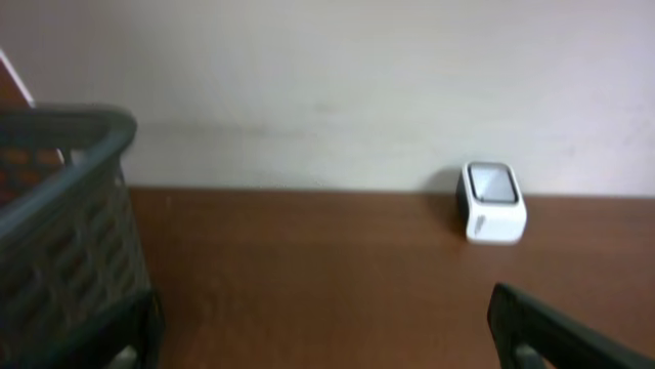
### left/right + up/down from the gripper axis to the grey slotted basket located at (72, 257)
17.7 cm left, 7.3 cm down

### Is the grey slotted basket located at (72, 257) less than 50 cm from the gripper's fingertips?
Yes

